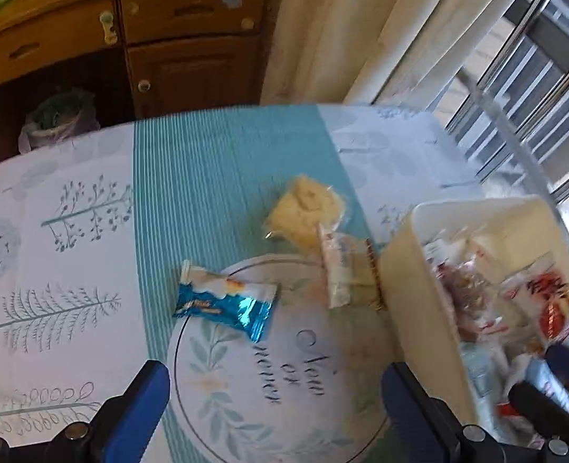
**What's the distance from my viewpoint to point (249, 175)?**
Its depth is about 34.5 cm.

**What's the distance from my viewpoint to the cream bin at (406, 282)?**
Its depth is about 25.7 cm.

**What's the distance from my viewpoint to the wooden desk at (63, 44)?**
Its depth is about 54.8 cm.

**What's the distance from my viewpoint to point (110, 342)?**
Its depth is about 23.7 cm.

**What's the distance from my viewpoint to the white-and-red packet at (348, 266)?**
Its depth is about 26.7 cm.

**What's the distance from my viewpoint to the blue-and-white snack packet at (227, 301)?**
Its depth is about 25.2 cm.

**between the table at (74, 250) and point (494, 389) which is further from camera**
The table at (74, 250) sits farther back.

**How far into the scene is point (124, 271), counting from the camera?**
Point (124, 271) sits about 26.9 cm away.

